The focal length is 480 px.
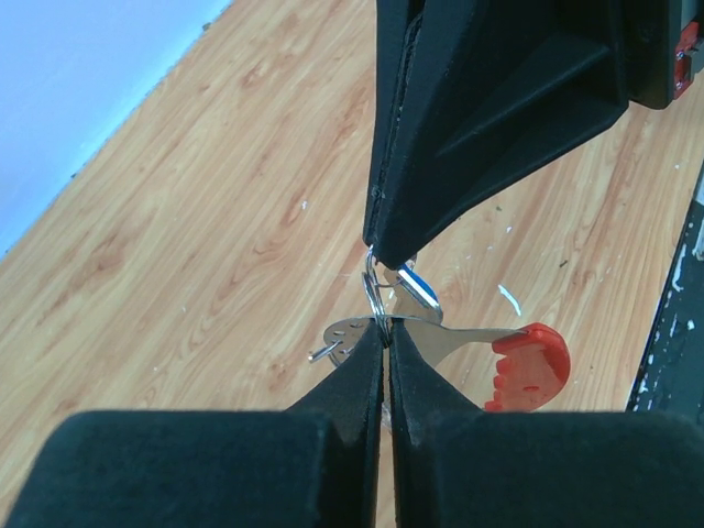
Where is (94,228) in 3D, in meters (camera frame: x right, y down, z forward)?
(-0.315, -0.044, 0.606)

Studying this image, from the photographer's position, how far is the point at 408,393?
0.086 m

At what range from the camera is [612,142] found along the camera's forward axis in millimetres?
446

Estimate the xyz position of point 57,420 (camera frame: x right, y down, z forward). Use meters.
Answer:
(-0.286, 0.153, 0.482)

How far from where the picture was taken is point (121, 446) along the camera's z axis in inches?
1.32

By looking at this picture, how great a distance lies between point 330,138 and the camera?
0.563m

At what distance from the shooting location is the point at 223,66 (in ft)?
2.289

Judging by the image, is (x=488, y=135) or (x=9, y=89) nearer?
(x=488, y=135)

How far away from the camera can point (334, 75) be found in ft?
2.025

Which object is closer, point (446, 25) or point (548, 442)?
point (548, 442)

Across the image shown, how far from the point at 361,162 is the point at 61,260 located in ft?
1.253

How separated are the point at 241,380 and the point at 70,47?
509mm

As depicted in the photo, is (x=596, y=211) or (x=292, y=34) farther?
(x=292, y=34)

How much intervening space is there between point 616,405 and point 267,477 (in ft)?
1.236

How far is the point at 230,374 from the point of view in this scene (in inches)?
17.66

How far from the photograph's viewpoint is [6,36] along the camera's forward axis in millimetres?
584

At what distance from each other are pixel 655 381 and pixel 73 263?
2.025ft
